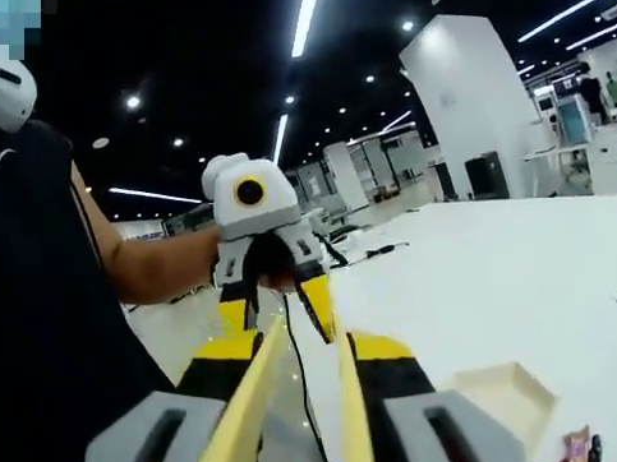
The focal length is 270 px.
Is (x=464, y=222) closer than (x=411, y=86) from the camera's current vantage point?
Yes

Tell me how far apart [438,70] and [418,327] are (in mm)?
3169

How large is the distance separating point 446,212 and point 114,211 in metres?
5.987

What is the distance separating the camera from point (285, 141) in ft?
16.658

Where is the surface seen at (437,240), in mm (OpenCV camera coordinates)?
(559, 47, 1074)

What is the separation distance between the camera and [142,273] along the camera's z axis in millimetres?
331

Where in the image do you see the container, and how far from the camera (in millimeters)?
[501,398], 261 millimeters

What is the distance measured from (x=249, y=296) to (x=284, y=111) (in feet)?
14.348

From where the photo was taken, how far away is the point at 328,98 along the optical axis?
162.26 inches

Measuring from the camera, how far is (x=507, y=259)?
63.0cm

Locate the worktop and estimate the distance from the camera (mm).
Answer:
(514,277), 538 mm

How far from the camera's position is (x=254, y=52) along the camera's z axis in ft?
7.957

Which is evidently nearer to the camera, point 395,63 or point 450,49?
point 450,49

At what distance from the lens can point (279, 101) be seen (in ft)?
12.135

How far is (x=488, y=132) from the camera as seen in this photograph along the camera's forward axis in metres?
2.283

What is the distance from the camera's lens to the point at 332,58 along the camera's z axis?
2945mm

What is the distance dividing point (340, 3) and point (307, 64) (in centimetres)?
109.2

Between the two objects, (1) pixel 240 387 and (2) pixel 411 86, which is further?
(2) pixel 411 86

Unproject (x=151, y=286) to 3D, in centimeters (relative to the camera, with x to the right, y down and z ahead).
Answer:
(-22.6, 8.3, 33.6)
